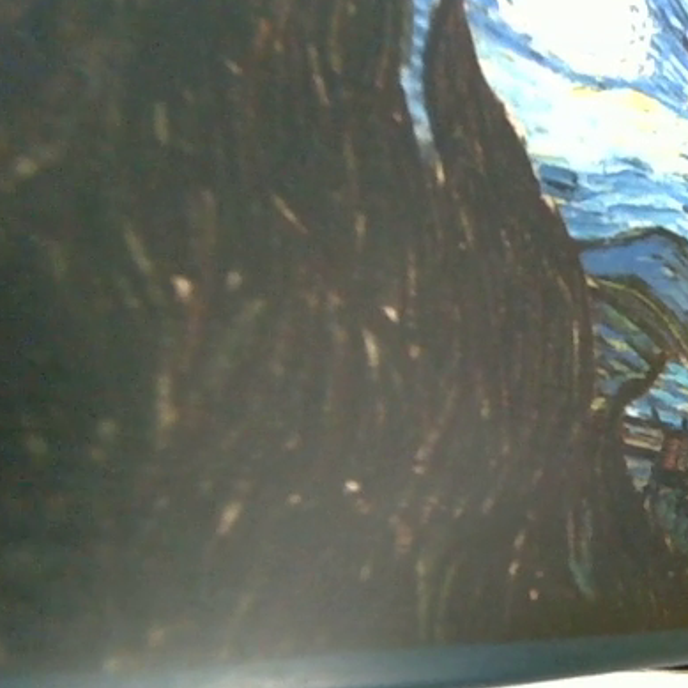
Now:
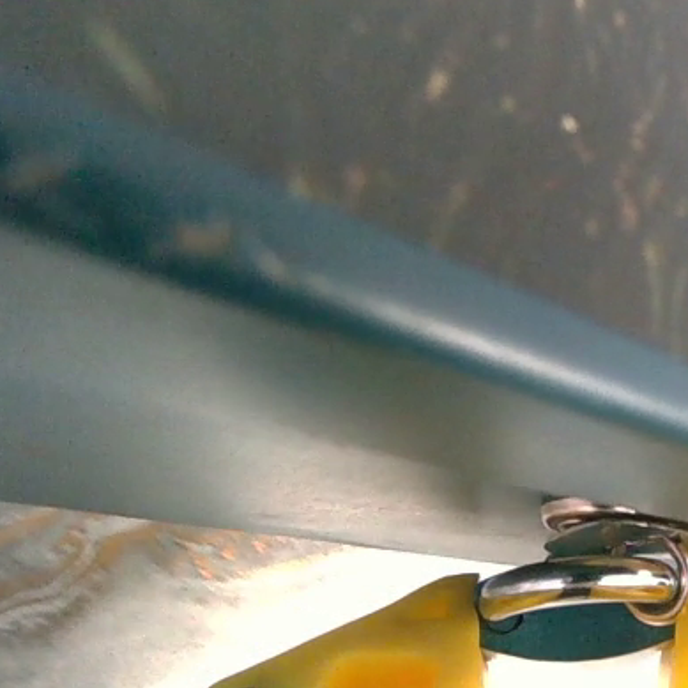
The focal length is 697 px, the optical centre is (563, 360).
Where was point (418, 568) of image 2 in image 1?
hidden
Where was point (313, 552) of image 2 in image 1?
hidden
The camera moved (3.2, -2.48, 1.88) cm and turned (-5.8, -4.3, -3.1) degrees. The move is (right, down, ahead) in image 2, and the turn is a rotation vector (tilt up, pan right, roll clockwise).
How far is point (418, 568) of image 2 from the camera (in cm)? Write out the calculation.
Match in image 1: hidden, so can't triangulate
Depth by eye ≈ 13.2 cm
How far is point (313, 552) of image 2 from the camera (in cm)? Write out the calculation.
Match in image 1: hidden, so can't triangulate
Depth by eye ≈ 11.9 cm
